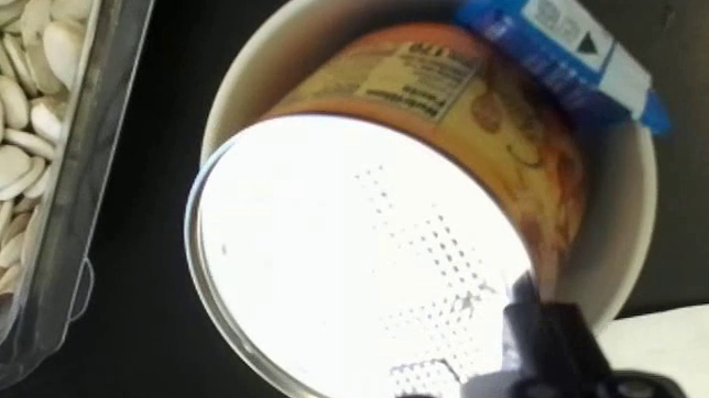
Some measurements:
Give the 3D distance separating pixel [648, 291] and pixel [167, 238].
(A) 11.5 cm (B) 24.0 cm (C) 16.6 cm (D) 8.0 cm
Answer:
(C)
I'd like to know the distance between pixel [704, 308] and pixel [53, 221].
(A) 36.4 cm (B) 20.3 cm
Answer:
(B)
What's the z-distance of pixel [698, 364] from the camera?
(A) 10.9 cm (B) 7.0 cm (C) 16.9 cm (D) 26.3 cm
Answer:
(D)
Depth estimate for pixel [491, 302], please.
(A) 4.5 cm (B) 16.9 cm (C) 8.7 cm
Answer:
(B)
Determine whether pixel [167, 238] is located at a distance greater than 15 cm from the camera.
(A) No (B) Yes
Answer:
(B)
